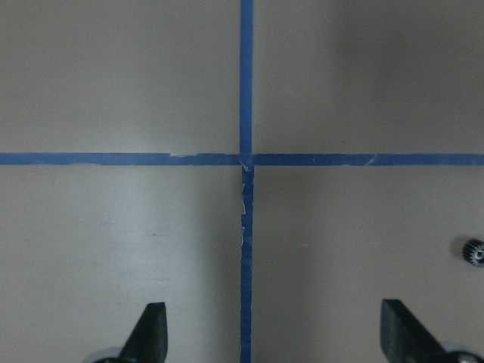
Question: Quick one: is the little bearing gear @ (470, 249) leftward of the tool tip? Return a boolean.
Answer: false

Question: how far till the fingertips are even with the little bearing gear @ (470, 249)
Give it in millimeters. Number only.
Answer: 137

